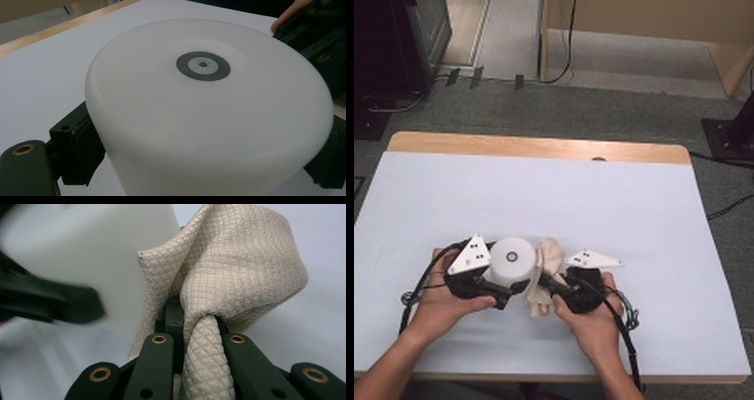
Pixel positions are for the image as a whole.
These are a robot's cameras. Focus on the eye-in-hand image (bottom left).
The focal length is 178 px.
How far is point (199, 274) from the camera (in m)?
0.092
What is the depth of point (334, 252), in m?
0.159
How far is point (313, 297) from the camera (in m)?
0.143
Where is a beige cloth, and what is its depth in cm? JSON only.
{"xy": [227, 281], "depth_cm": 8.6}
